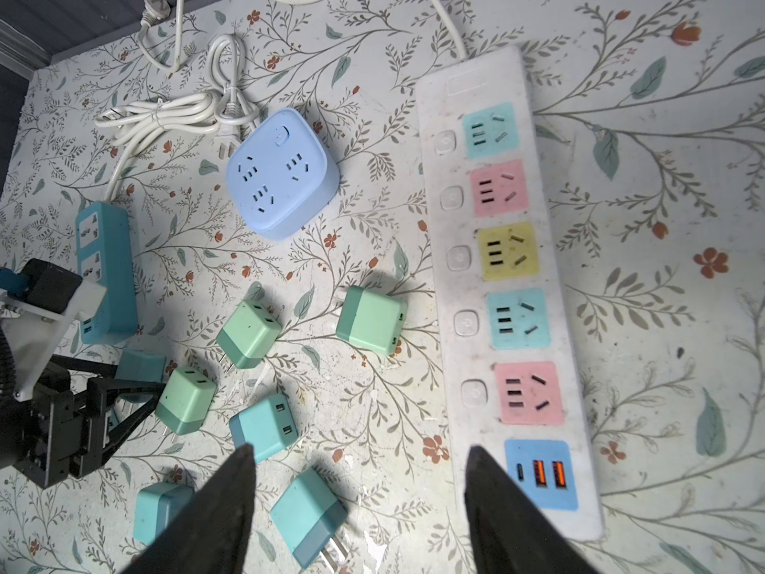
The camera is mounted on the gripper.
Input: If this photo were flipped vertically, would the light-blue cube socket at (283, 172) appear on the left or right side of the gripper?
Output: Left.
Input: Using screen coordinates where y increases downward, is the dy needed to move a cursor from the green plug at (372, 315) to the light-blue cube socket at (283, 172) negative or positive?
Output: Negative.
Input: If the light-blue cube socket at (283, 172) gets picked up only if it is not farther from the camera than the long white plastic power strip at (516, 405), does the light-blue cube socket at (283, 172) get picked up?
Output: No.
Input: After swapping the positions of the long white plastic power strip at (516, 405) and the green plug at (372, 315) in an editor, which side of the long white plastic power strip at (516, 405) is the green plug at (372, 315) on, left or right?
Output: Right.
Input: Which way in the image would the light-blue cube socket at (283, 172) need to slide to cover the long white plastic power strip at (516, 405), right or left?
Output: Right.
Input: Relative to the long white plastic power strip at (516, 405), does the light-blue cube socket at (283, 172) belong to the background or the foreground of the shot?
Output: The background.
